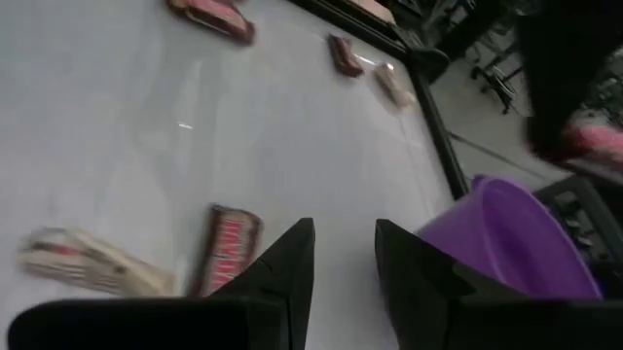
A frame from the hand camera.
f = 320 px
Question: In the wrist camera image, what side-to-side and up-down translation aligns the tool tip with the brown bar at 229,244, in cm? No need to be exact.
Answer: left 7 and down 6

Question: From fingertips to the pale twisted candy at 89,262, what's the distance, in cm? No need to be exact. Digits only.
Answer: 14

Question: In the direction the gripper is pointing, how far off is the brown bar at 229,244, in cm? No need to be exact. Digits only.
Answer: 8

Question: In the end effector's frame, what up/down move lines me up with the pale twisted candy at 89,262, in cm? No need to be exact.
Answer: down 5

